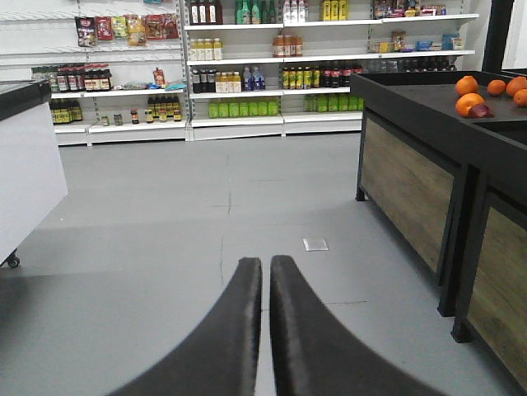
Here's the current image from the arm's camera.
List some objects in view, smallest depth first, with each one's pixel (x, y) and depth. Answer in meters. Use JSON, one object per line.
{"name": "black produce stand", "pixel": [454, 187], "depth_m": 1.363}
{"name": "orange fruit", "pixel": [464, 105], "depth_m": 1.461}
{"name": "orange fruit", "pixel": [520, 96], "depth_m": 1.593}
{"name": "orange fruit", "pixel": [518, 83], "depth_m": 1.771}
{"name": "orange fruit", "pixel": [467, 84], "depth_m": 1.825}
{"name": "orange fruit", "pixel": [496, 87], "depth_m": 1.872}
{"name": "snack bag", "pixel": [86, 28], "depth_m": 3.856}
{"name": "snack bag", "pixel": [104, 24], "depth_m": 3.868}
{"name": "snack bag", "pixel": [118, 25], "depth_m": 3.880}
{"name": "snack bag", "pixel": [135, 24], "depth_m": 3.886}
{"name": "snack bag", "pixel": [154, 23], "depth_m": 3.913}
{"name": "white store shelf", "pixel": [270, 92], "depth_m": 3.953}
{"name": "snack bag", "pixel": [170, 30], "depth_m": 3.954}
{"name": "white store shelf", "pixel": [272, 120], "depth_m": 4.034}

